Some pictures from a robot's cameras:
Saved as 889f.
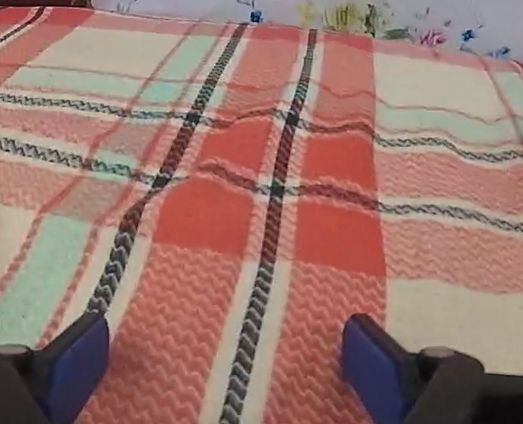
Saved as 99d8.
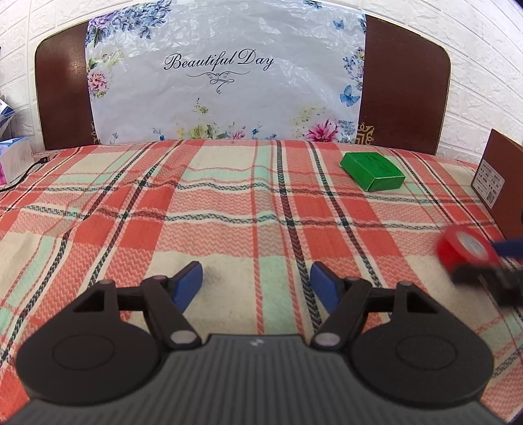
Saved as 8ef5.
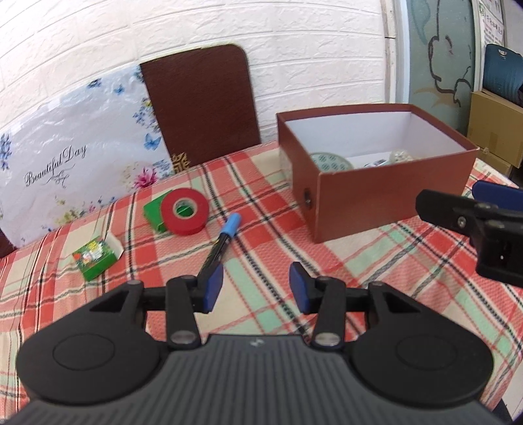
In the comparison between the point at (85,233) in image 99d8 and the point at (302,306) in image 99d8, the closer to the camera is the point at (302,306) in image 99d8.
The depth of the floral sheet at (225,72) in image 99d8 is 31.7 centimeters.
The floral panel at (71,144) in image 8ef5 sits 34.7 centimeters from the camera.
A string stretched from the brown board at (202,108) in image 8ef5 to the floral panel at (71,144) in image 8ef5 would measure 26.4 centimeters.
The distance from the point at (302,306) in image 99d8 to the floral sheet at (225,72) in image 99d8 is 32.6 centimeters.
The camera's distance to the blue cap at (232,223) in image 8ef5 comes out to 31.2 centimeters.
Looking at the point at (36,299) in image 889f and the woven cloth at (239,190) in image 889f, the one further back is the woven cloth at (239,190) in image 889f.
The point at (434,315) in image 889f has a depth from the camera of 16.6 centimeters.
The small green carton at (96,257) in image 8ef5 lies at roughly 28.0 centimeters from the camera.
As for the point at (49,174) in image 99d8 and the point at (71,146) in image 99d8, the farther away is the point at (71,146) in image 99d8.
